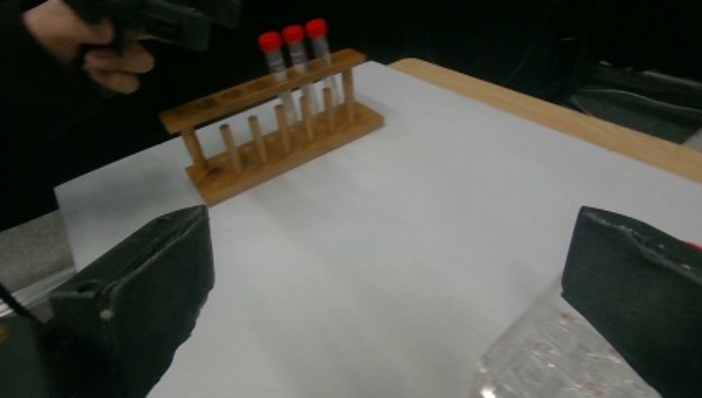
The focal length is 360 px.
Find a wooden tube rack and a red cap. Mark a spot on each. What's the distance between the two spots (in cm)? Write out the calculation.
Wooden tube rack: at (227, 173), depth ~ 39.3 cm
Red cap: at (269, 38), depth ~ 36.2 cm
Offset in the image plane ~ 14.3 cm
Depth offset = 39.3 - 36.2 = 3.1 cm
Total distance = sqrt(offset in the image plane**2 + depth offset**2) = sqrt(14.3**2 + 3.1**2) = 14.6 cm
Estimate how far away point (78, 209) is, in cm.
38.8
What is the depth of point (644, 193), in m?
0.339
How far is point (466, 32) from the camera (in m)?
1.433
